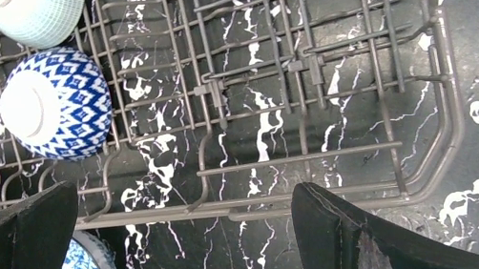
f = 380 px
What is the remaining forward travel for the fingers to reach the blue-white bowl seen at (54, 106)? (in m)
Approx. 0.155 m
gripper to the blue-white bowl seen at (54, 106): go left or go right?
Left
